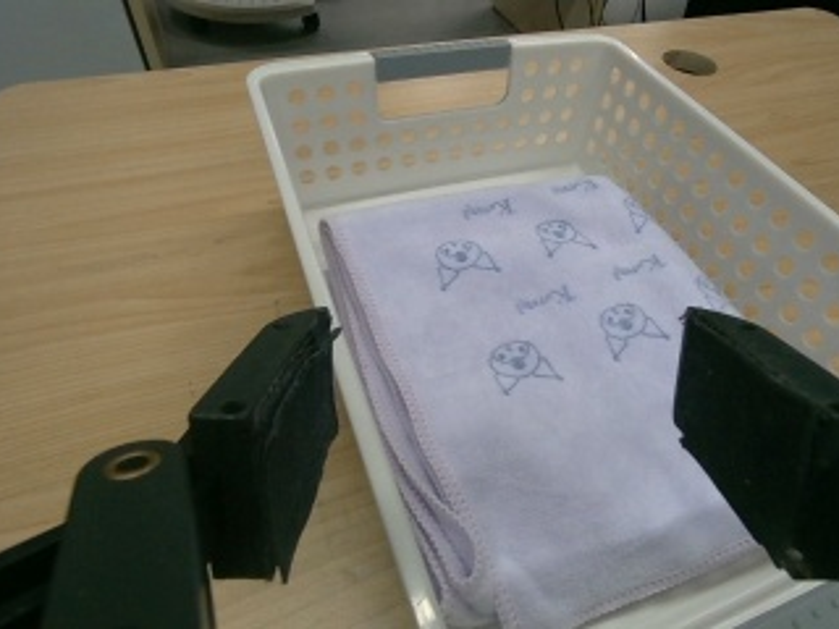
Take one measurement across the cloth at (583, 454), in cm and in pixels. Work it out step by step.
True size: about 19.2 cm
Edges: (490, 190), (634, 598)
Apparent size = sqrt((634 - 490)^2 + (598 - 190)^2) = 433 px
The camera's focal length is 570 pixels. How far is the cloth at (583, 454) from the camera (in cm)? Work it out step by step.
Distance from the camera = focal length * true size / apparent size = 570 * 19.2 / 433 = 25.3 cm
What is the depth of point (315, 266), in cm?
19.1
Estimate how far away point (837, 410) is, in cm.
7.0
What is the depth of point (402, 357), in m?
0.229
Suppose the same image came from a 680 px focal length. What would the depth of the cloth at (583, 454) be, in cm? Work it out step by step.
Distance from the camera = focal length * true size / apparent size = 680 * 19.2 / 433 = 30.2 cm
